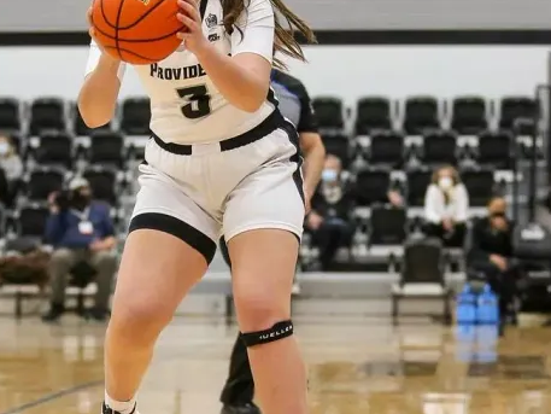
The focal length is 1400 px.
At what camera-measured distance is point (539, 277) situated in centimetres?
1575

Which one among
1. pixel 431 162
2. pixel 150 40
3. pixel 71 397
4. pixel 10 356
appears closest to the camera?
pixel 150 40

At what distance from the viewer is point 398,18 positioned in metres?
19.5

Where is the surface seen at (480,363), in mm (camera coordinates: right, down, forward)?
(1415, 1085, 9814)

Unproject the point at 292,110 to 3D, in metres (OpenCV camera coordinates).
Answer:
(0.07, -0.40, 5.79)

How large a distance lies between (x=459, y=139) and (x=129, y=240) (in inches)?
584

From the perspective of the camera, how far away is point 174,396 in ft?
24.3

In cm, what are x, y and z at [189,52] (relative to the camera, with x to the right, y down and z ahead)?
(-24, -42, 386)

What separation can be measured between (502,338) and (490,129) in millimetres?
6176

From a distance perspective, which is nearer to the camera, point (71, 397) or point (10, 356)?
point (71, 397)

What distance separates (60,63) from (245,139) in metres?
15.8

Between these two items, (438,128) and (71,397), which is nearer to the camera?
(71,397)

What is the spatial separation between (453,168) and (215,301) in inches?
128

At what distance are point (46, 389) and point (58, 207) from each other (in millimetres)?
7409

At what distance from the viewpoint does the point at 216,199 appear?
4.04 meters

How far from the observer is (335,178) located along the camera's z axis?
53.3 ft

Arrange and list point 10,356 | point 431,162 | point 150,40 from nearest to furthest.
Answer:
1. point 150,40
2. point 10,356
3. point 431,162

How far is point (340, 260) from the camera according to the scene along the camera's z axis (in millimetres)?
16571

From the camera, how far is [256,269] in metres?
3.90

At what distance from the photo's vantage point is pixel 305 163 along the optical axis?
19.2 feet

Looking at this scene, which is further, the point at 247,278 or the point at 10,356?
the point at 10,356

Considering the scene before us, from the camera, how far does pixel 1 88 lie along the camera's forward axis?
19.5 meters

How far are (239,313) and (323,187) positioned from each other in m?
12.3
